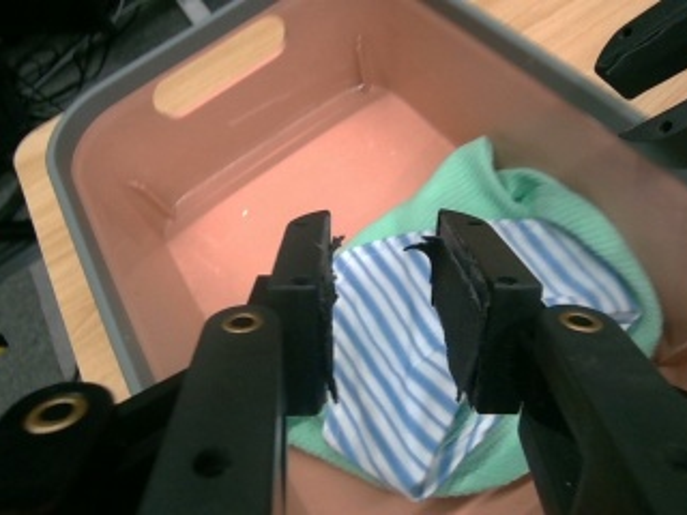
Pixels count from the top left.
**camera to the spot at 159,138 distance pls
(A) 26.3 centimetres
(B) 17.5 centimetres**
(A) 26.3 centimetres

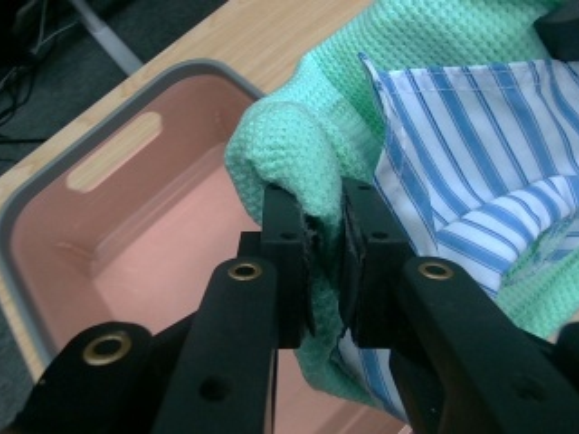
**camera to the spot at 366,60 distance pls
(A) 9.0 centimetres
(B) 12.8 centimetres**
(B) 12.8 centimetres

